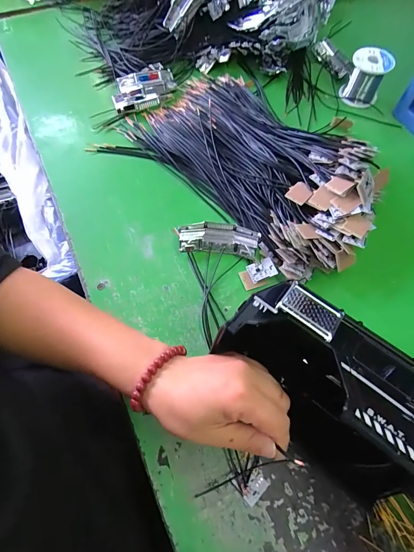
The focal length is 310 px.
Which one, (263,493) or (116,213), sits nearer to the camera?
(263,493)

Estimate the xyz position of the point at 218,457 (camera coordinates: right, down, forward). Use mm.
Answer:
(12, 176, 302)

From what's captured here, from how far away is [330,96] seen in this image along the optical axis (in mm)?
535

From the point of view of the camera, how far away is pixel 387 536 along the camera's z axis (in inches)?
10.90

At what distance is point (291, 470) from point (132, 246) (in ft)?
1.00

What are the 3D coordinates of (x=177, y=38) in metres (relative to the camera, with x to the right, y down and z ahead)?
(-0.051, -0.415, 0.543)

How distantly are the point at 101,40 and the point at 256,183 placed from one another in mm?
443

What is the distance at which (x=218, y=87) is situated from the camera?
54.5cm

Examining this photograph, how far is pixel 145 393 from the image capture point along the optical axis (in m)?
0.24

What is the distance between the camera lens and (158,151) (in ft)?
1.56

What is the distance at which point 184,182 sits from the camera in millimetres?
447

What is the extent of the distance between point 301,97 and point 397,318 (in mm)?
393

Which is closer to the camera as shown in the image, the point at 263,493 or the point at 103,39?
the point at 263,493

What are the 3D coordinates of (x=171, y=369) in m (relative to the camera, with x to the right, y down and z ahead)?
(-0.029, 0.076, 0.254)

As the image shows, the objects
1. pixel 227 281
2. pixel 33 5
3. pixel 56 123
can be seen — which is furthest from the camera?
pixel 33 5

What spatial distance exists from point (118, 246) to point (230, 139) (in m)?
0.23

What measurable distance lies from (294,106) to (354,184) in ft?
0.78

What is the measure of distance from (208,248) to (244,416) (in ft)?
0.72

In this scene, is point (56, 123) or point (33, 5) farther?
point (33, 5)

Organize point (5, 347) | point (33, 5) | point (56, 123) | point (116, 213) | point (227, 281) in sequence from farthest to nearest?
point (33, 5)
point (56, 123)
point (116, 213)
point (227, 281)
point (5, 347)

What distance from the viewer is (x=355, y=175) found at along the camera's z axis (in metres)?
0.37

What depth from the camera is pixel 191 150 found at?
459mm

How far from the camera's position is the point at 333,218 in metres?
0.37
